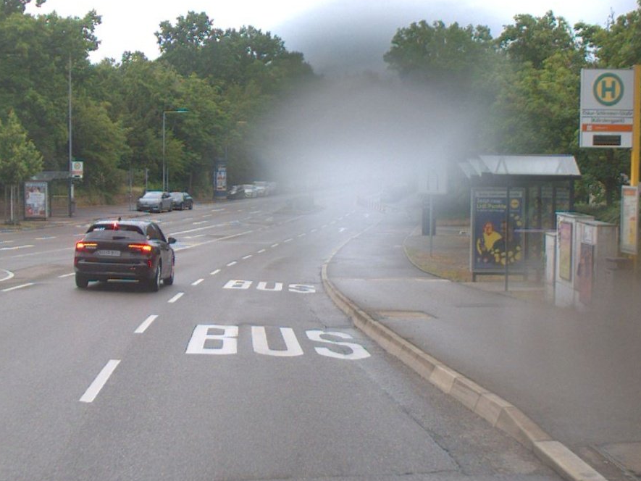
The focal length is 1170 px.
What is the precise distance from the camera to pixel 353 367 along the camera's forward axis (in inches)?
492

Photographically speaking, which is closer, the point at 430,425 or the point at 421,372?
the point at 430,425

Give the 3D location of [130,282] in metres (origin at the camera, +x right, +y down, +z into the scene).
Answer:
(-3.80, 0.79, 23.15)

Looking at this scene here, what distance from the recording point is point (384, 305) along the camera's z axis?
20.1 metres

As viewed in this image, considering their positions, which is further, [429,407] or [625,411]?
[429,407]

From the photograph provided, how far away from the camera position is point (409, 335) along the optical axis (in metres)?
14.4

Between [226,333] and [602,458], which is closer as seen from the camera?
[602,458]

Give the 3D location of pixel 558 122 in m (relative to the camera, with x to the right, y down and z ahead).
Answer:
(6.38, -3.05, 31.97)

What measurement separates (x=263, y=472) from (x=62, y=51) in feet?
243

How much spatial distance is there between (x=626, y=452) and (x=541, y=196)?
20.8 m

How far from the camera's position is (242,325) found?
1722cm

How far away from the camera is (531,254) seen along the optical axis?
29.7 m

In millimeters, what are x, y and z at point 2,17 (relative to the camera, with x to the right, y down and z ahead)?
(-21174, -14162, 76582)

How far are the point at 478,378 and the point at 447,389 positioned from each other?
0.57 metres

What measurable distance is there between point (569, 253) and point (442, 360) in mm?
7913

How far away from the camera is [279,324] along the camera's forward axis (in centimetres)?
1765

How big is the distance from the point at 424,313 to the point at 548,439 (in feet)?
33.5

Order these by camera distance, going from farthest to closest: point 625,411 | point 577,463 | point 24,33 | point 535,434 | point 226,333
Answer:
1. point 24,33
2. point 226,333
3. point 625,411
4. point 535,434
5. point 577,463

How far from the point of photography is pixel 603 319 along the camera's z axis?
16.8m

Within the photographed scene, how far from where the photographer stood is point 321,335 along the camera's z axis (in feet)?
52.8

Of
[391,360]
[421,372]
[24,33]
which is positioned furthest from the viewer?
[24,33]

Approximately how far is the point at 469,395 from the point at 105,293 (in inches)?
519

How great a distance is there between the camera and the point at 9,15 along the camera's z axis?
256 feet
